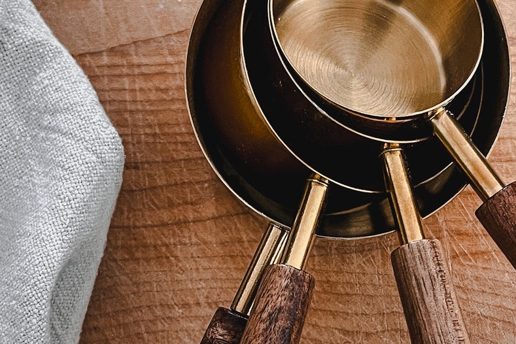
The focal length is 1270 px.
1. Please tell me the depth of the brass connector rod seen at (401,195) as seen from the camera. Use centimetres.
37.0 cm
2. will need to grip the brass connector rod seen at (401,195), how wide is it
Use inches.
0.3 in
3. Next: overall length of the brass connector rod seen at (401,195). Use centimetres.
2.9 cm
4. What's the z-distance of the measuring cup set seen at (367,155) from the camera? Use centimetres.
39.3 cm
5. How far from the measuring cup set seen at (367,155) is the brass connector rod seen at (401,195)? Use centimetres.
2.8 cm
